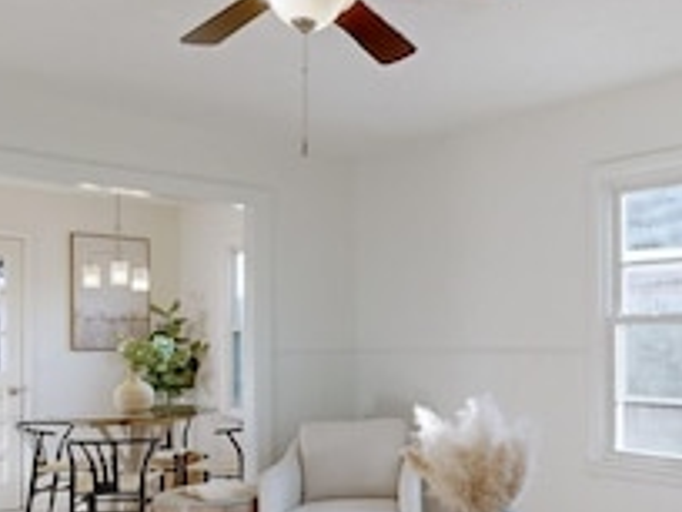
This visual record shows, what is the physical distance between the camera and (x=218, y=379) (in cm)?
727

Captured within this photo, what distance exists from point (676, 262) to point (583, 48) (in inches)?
40.3

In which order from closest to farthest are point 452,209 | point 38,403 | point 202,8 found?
point 202,8 → point 452,209 → point 38,403

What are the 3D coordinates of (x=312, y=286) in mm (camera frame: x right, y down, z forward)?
(-129, 202, 5189)

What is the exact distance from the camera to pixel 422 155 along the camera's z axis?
490 cm

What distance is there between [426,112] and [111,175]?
1.57 m

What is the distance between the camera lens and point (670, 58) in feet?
11.0

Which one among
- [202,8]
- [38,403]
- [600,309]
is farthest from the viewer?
[38,403]

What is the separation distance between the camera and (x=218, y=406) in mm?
7209

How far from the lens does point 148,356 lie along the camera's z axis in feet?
22.1

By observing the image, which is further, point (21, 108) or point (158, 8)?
point (21, 108)

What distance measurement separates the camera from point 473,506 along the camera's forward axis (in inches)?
93.7

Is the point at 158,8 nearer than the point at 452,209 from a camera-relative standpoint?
Yes

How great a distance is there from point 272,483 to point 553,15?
2382 mm

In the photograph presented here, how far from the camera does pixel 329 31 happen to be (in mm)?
3289

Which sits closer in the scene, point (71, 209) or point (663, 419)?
point (663, 419)

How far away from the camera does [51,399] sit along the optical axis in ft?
22.6

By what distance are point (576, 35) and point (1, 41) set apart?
85.9 inches

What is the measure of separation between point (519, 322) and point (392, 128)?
1253 millimetres

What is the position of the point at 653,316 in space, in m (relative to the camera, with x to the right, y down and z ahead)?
(1.42, 0.27, 3.61)

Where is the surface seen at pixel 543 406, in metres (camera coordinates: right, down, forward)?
(1.02, 0.75, 4.03)

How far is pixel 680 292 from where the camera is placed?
3.54 metres

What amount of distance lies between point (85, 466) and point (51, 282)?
60.4 inches
